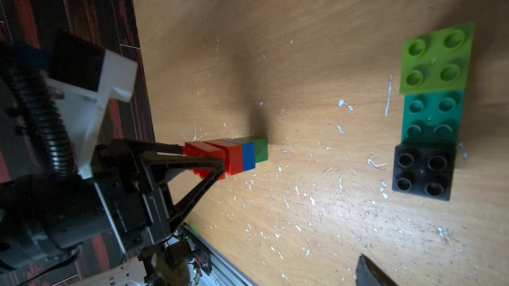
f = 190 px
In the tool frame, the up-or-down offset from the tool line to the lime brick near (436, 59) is 3.5 inches up.
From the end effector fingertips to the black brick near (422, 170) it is 4.4 inches.
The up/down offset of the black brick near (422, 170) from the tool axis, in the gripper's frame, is 1.1 inches up.
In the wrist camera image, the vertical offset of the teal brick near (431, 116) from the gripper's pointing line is 2.2 inches up.
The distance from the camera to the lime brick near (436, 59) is 4.3 inches.
